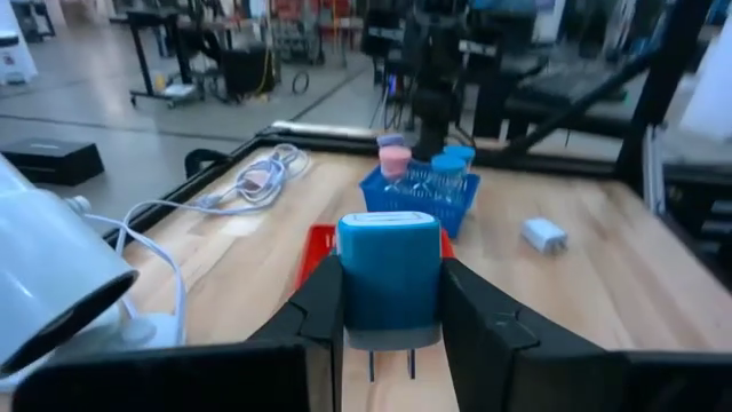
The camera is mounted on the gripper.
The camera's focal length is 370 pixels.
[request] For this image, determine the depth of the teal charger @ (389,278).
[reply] 9.3 centimeters, roughly.
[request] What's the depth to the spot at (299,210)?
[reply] About 55.7 centimeters.
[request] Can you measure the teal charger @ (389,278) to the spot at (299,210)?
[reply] About 47.7 centimeters apart.
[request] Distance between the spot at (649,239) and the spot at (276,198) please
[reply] 54.3 centimeters or so.
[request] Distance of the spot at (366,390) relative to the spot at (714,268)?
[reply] That's roughly 46.2 centimeters.
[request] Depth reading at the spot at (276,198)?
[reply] About 58.7 centimeters from the camera.
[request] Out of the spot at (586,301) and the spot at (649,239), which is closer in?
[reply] The spot at (586,301) is nearer the lens.
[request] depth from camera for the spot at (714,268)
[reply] Its depth is about 45.4 centimeters.
